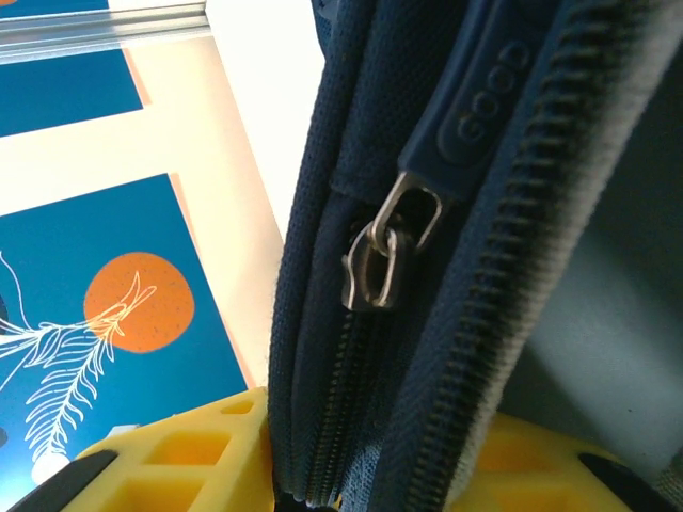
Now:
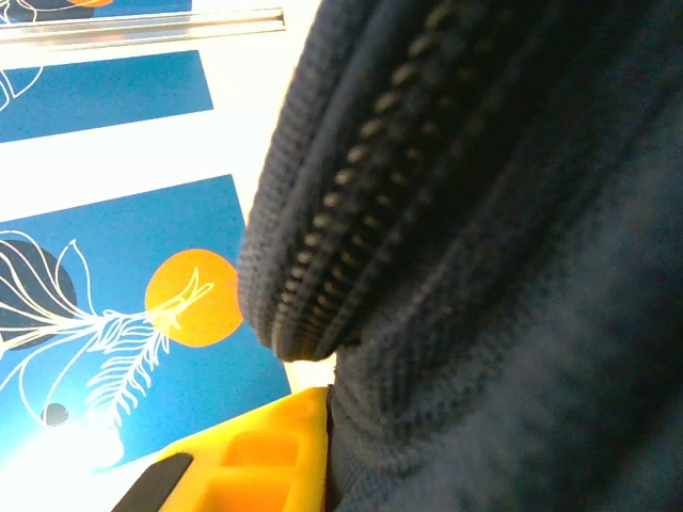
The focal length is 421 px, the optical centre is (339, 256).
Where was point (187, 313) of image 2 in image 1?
[130, 318]
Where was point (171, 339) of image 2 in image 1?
[115, 347]
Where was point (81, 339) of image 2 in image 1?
[16, 355]
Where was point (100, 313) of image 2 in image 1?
[36, 326]
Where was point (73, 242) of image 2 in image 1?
[0, 254]
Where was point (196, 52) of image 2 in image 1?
[120, 51]
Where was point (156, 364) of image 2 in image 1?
[101, 374]
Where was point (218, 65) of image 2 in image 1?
[144, 64]
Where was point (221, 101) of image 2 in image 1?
[153, 100]
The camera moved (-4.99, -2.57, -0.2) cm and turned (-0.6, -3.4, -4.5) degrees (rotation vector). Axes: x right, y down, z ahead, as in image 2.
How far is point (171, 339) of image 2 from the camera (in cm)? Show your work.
In image 1: (115, 347)
Lens distortion: small
Without the rotation = (115, 347) rotated by (0.6, 3.4, 4.5) degrees = (140, 323)
Shift in x = 140 - 171 = -31 px
Pixels from centre = 140 - 339 = -199 px
Depth = (focal length * move right - pixels from centre * move ahead) / shift = (421 * (-4.99) - (-199) * (-0.2)) / (-31) = (-2100.79 - 39.8) / (-31) = -2140.59 / (-31) = 69.1 cm
